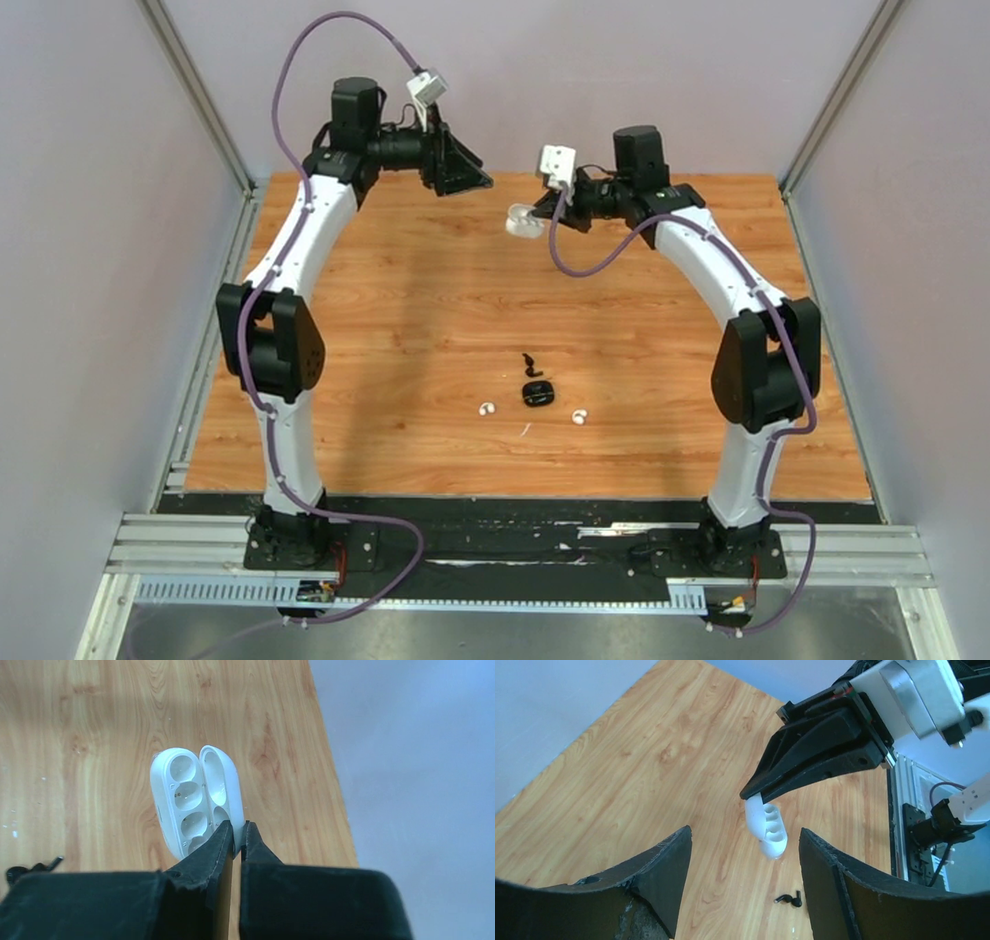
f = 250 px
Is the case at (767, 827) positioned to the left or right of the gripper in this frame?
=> right
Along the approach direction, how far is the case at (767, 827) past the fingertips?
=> 4.7cm
